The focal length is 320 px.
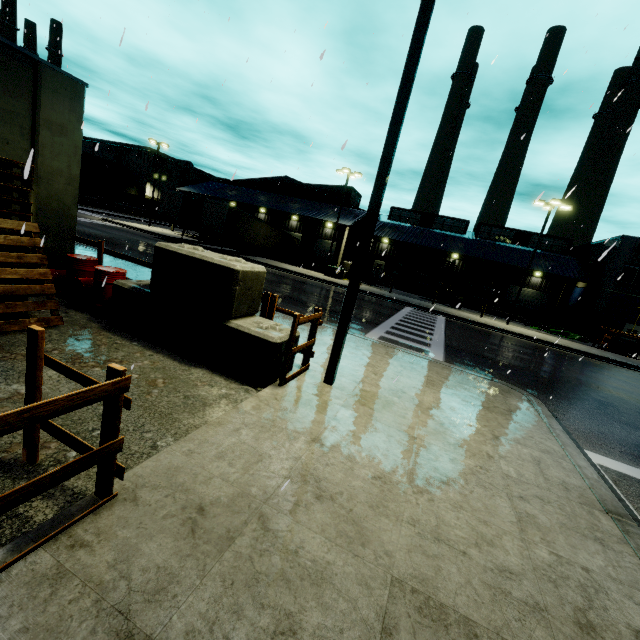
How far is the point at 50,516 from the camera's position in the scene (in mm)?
2602

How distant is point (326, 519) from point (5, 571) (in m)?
2.32

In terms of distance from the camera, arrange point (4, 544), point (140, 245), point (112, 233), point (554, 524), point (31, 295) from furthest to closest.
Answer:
point (112, 233) → point (140, 245) → point (31, 295) → point (554, 524) → point (4, 544)

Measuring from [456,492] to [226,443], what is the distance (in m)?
2.84

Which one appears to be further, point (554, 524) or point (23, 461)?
point (554, 524)

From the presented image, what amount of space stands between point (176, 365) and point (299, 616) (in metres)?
4.44

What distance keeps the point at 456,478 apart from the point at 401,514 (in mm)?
1250

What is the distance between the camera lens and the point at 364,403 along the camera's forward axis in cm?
568

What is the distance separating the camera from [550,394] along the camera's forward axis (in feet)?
33.2

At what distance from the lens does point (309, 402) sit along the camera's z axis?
5.23 metres

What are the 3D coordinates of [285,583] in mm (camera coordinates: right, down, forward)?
(-257, 1965, 2387)

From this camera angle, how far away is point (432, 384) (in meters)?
7.54

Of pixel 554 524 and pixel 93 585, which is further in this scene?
pixel 554 524

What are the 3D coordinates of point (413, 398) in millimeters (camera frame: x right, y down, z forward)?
(1881, 1579, 6438)

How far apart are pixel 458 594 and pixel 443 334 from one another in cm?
1461

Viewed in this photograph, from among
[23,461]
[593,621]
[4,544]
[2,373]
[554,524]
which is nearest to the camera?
[4,544]

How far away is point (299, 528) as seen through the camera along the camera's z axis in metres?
2.88

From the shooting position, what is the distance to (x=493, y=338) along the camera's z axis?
19.0m

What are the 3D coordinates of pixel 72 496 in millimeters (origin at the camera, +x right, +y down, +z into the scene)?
(-2178, 1553, 2816)

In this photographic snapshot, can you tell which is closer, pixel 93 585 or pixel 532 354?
pixel 93 585

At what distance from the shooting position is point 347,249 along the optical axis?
40.2 metres

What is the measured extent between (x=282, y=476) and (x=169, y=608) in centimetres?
151

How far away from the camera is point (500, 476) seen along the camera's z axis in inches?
175
